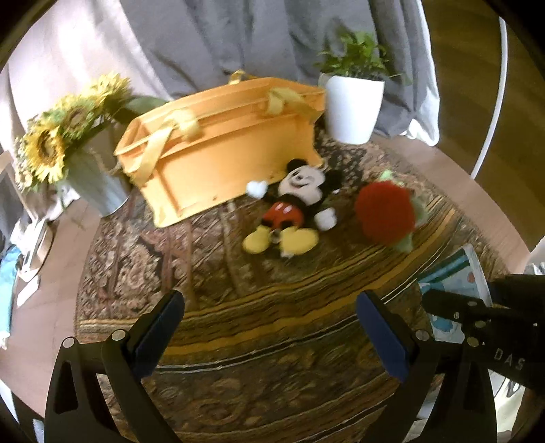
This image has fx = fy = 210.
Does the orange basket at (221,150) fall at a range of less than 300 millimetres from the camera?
yep

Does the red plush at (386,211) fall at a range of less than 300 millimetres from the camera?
yep

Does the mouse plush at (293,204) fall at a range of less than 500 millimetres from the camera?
yep

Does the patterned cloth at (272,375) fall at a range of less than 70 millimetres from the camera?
nope

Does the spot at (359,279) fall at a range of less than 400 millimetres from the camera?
yep

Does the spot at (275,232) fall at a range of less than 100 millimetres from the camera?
nope

